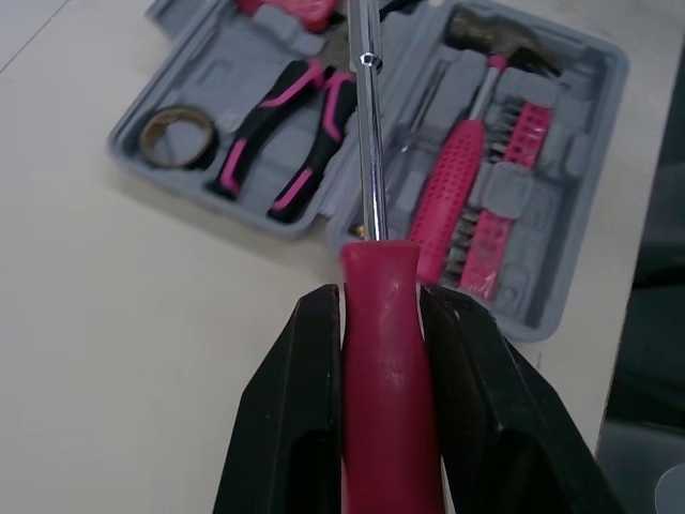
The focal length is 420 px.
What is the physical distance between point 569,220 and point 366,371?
18.7cm

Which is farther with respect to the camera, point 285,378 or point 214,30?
point 214,30

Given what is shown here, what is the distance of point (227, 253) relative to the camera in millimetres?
219

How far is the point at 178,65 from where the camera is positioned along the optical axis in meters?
0.241

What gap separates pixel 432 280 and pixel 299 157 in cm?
9.8

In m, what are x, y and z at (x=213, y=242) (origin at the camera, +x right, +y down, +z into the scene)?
(-0.070, -0.009, 0.220)

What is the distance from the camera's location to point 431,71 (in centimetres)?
25.0

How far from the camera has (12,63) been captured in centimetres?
25.6

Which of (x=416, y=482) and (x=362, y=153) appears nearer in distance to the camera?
(x=416, y=482)

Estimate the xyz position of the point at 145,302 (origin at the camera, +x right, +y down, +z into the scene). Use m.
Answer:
(-0.101, 0.022, 0.208)

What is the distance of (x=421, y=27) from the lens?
26.1cm

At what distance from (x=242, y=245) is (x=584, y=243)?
18.9 cm

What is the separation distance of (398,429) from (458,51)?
0.830 feet

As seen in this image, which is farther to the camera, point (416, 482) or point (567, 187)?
point (567, 187)

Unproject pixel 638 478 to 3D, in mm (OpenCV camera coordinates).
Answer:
(191, 143, 274)

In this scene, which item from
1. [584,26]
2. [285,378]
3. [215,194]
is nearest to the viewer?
[285,378]

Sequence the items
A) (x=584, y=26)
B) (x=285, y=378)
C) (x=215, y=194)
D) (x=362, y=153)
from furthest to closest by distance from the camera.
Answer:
(x=584, y=26)
(x=215, y=194)
(x=362, y=153)
(x=285, y=378)

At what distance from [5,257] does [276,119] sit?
159 mm

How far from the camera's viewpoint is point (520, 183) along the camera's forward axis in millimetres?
224

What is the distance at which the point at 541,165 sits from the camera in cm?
23.2

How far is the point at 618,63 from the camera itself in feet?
0.825

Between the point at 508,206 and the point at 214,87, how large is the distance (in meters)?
0.181

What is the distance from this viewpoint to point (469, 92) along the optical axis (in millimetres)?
246
